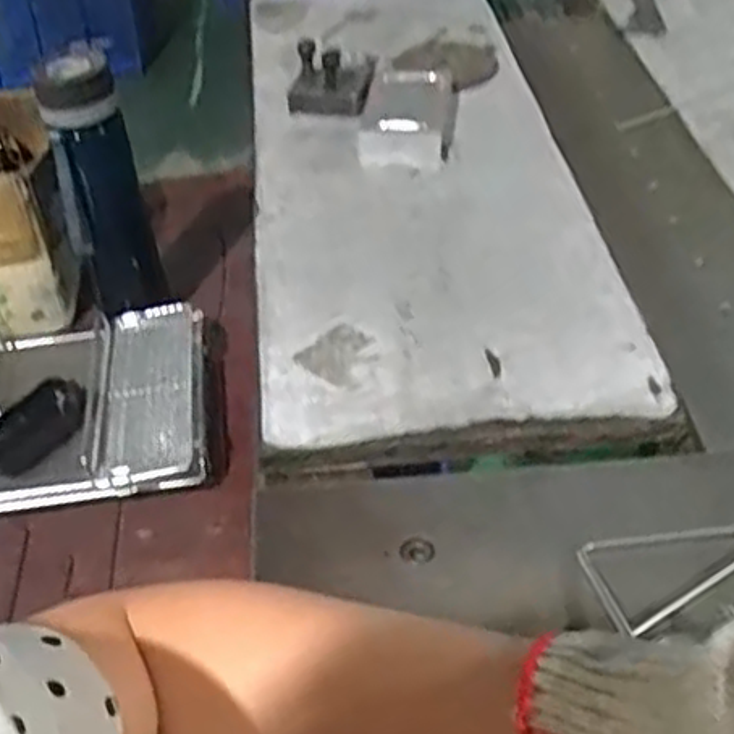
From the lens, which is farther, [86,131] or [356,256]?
[86,131]

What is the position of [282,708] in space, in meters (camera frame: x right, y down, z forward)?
(-0.031, 0.126, 0.355)

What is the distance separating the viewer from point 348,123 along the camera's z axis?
824 millimetres

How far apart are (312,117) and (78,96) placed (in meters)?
0.255

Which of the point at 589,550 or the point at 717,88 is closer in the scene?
the point at 589,550

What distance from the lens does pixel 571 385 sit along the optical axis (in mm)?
578

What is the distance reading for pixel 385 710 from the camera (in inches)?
13.16

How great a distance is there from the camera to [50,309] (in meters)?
1.070

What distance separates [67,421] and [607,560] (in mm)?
567

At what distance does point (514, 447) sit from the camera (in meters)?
0.557

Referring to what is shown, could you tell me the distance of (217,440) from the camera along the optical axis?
0.923 m

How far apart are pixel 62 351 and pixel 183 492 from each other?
0.250m

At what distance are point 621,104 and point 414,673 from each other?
64.1 cm

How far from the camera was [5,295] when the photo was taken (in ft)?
3.433

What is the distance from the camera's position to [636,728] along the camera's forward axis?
10.78 inches

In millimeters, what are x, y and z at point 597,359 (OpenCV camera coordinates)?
(134, -4, 592)

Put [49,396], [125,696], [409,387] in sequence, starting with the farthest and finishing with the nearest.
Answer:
[49,396]
[409,387]
[125,696]

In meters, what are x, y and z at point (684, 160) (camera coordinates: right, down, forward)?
(0.242, -0.156, 0.789)

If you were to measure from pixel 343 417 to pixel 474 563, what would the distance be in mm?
122

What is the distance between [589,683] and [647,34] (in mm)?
808

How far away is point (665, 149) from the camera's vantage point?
31.35 inches

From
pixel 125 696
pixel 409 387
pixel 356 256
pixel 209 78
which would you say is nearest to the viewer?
pixel 125 696
